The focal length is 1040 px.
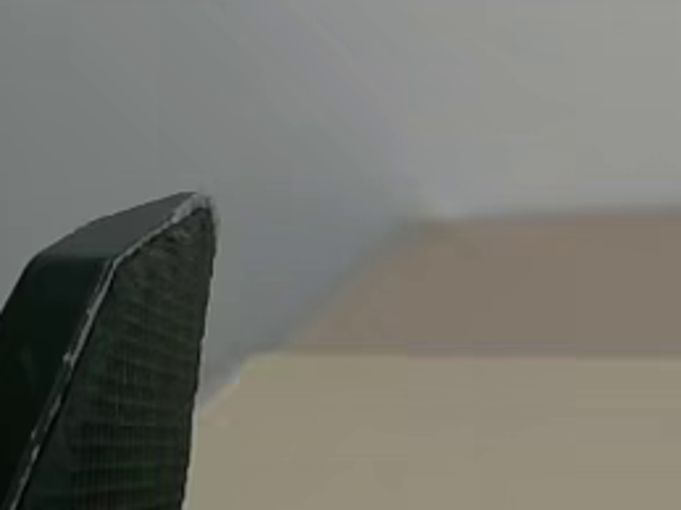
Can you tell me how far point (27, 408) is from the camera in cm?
6.6

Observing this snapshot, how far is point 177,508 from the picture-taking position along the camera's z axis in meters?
0.09

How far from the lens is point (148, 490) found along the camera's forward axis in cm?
8.3

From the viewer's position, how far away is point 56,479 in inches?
2.58

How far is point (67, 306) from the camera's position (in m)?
0.07

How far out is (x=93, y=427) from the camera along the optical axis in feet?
0.23
